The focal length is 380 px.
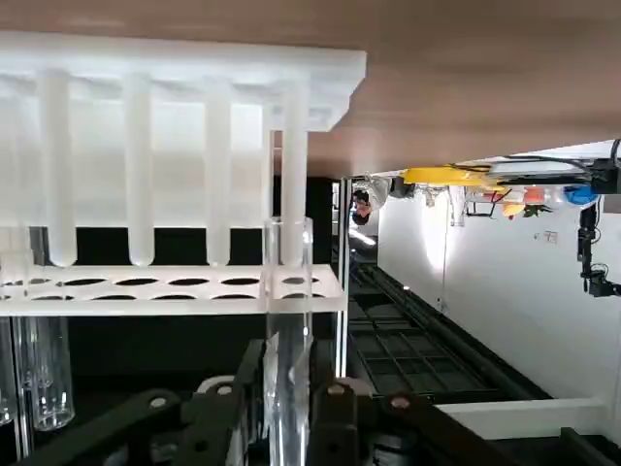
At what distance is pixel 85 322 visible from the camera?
134.0 centimetres

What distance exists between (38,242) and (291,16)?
17.0 cm

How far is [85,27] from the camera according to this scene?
104 millimetres

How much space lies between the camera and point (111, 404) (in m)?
1.400

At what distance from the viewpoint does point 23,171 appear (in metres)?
0.163

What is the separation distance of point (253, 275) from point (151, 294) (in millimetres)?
57

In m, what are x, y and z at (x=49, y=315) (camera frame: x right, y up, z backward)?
(-0.103, -0.030, -0.146)

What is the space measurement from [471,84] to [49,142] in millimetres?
164

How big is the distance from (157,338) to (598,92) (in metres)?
1.470

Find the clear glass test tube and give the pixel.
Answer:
[287,321]

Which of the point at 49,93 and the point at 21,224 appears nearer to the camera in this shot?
the point at 49,93

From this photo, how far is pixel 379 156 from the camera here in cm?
50.9

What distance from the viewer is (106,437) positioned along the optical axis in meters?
0.089

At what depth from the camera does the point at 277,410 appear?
0.139 meters

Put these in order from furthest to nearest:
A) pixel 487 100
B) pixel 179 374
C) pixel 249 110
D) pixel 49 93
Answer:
pixel 179 374 → pixel 487 100 → pixel 249 110 → pixel 49 93

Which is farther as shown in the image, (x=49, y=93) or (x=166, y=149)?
(x=166, y=149)

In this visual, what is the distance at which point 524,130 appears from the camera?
0.272 meters

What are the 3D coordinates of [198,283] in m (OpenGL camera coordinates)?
(-0.061, -0.024, -0.201)
